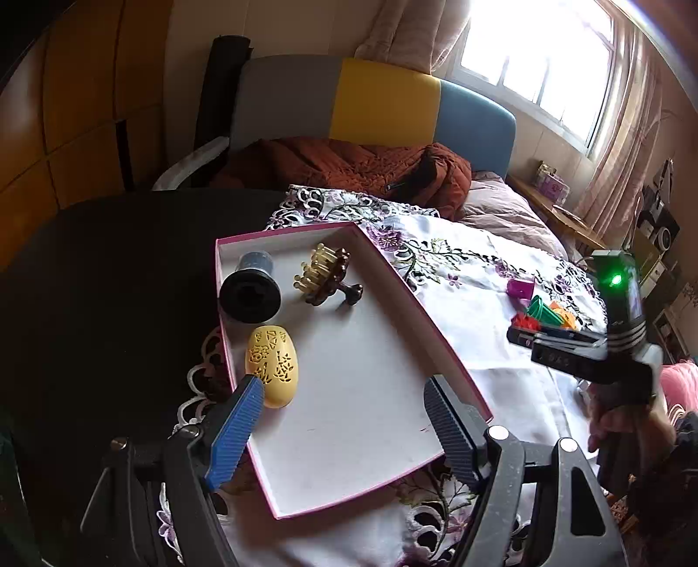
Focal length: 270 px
**Where along the depth axis is the spot at column 333, row 168, counting from the camera? Use m.**
0.672 m.

**Is it the spot at column 571, row 325 or the spot at column 322, row 512 that's closer to the camera?**
The spot at column 322, row 512.

**Determine the distance from the spot at column 136, row 321 to the spot at column 328, row 144. Use m.**
0.765 m.

**Next, the distance between the spot at column 333, row 168 and the spot at column 494, row 401. Use m.**
0.673 m.

